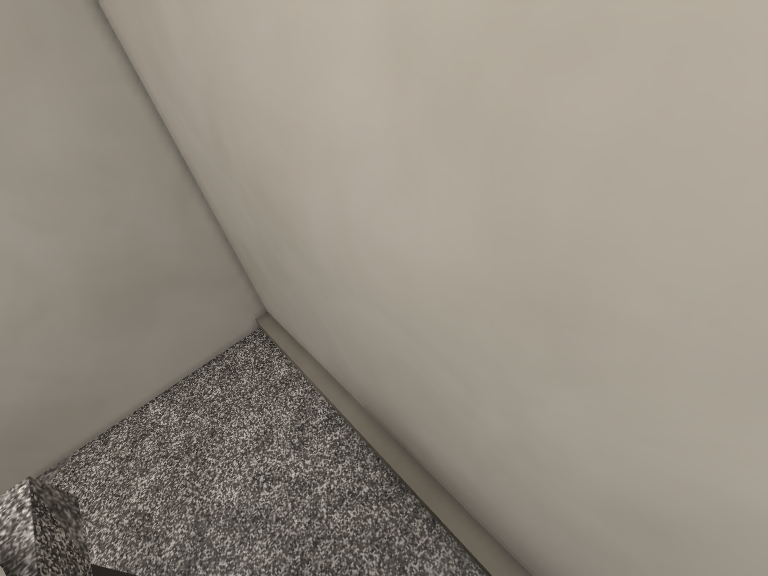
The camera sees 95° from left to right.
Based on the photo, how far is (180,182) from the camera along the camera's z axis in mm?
1214

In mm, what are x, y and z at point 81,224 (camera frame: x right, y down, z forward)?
(-933, -196, 1081)

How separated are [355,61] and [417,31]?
90mm

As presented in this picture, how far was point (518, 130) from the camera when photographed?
26.2 cm

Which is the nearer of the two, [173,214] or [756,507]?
[756,507]

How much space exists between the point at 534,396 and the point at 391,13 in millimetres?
431

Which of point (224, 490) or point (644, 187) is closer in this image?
point (644, 187)

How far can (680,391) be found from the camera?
11.13 inches

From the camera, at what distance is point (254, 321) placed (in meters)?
1.69

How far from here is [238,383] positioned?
1504mm

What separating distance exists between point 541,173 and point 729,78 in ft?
0.36

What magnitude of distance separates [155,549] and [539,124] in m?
1.51

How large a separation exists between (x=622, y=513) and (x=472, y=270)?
36.4 centimetres

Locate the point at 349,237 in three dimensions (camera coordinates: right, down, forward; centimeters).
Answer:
(-5.7, -8.3, 57.8)

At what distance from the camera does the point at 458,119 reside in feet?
0.97

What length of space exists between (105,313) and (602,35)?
5.032ft

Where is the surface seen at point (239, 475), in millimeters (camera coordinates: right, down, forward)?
(-504, 655, 1223)

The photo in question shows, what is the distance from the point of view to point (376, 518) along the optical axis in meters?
1.07

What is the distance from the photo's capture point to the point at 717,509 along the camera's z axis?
1.057ft

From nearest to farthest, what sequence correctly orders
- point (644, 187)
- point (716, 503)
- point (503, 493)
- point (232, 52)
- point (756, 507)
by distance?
point (644, 187) → point (756, 507) → point (716, 503) → point (232, 52) → point (503, 493)

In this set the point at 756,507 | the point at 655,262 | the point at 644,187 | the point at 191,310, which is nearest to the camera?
the point at 644,187

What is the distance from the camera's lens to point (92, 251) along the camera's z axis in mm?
1130

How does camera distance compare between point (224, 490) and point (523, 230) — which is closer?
point (523, 230)
